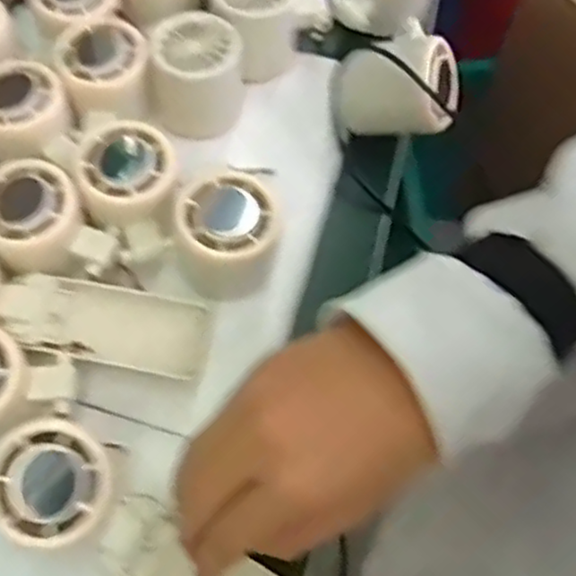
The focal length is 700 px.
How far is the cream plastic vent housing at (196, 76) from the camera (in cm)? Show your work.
Endpoints: (197, 11), (197, 141)
Real size ≈ 8.2 cm
Size in the image = 141 − 11 = 130 px
Depth = focal length × real size / size in the image = 700 × 8.2 / 130 = 44.2 cm
